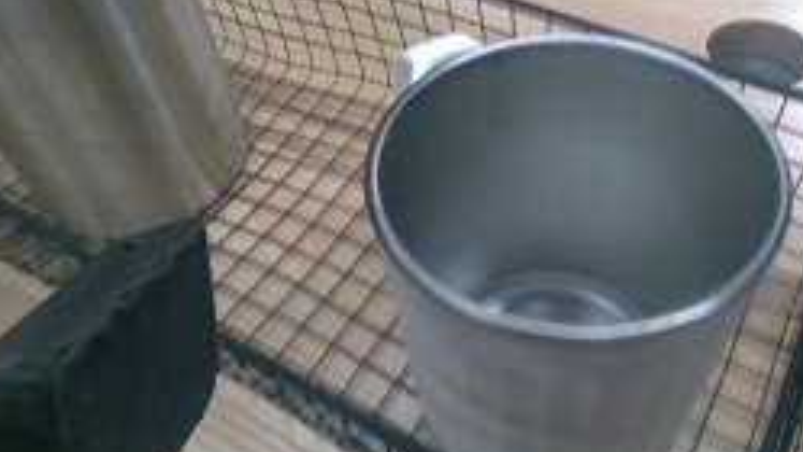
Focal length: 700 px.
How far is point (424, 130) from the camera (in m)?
0.174
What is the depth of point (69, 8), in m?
0.207
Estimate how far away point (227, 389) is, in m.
0.231
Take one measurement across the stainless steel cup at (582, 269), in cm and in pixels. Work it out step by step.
True size ≈ 8.2 cm
Edges: (368, 158), (723, 342)
Size in the image = √((723 - 368)² + (342 - 158)²) = 400 px
